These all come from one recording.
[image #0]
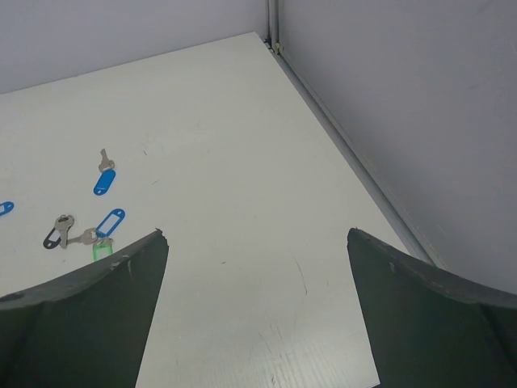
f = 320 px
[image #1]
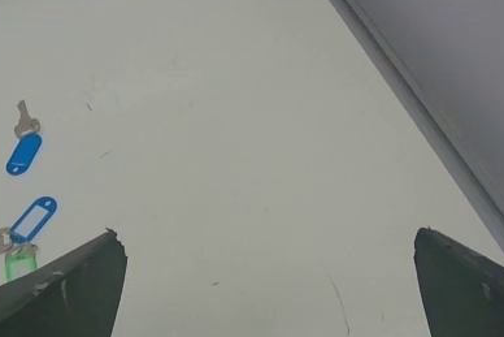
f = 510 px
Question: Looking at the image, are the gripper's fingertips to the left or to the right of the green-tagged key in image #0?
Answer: right

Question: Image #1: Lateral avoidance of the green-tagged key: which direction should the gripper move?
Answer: right

